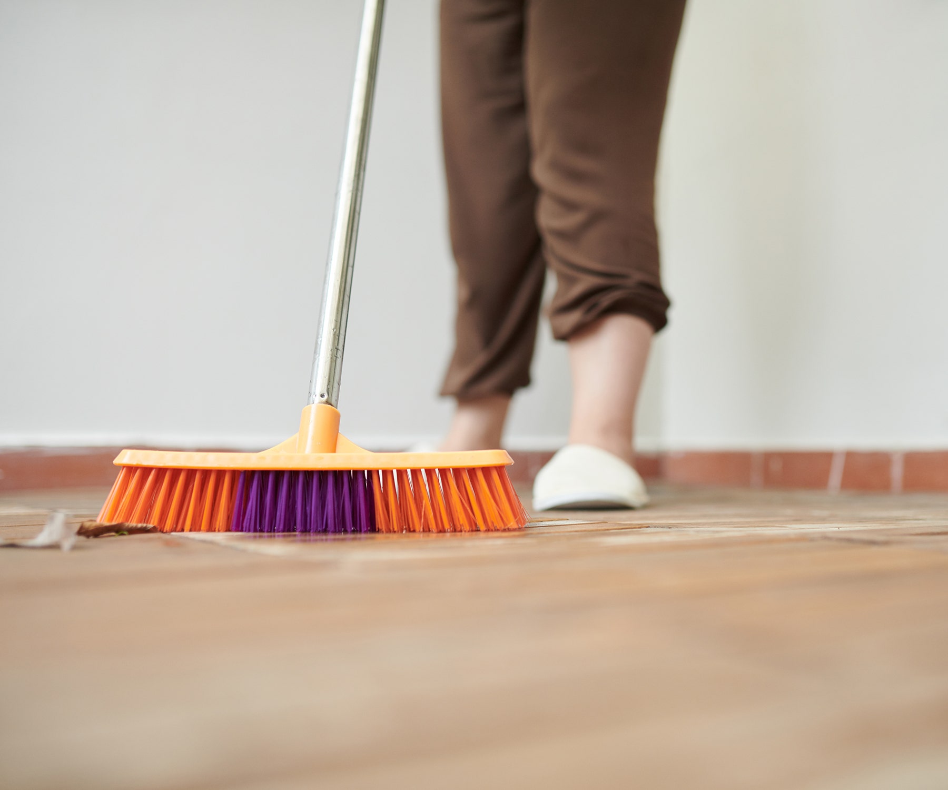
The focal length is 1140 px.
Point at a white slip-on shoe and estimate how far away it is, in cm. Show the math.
Location: (588, 481)
Edges: (535, 480), (644, 484)
Apparent size = √((644 - 535)² + (484 - 480)²) = 109 px
Physical size ≈ 11.0 cm
Distance = focal length · physical size / apparent size = 1140 · 11.0 / 109 = 115.0 cm
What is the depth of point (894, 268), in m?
1.582
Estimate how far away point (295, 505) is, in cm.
90.6
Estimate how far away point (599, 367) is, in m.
1.224
